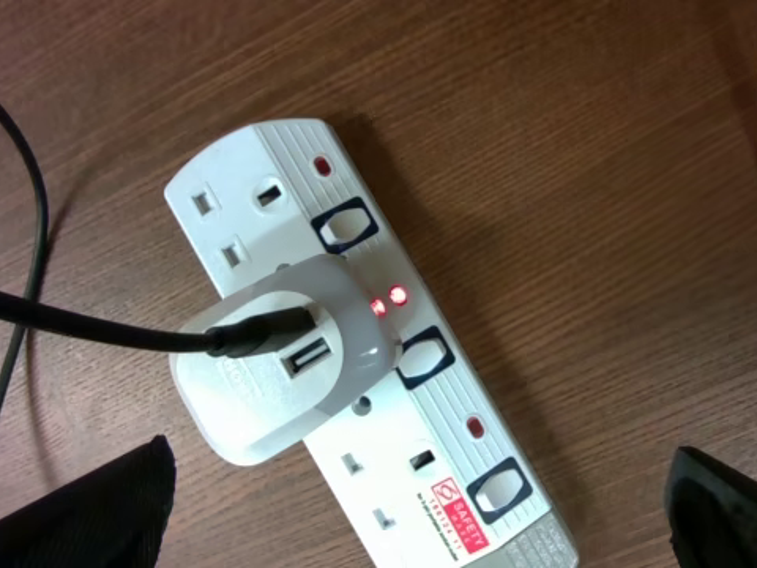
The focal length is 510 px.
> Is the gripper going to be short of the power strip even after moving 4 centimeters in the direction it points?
Yep.
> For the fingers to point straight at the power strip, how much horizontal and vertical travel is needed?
Right: 0.8 centimeters / down: 7.1 centimeters.
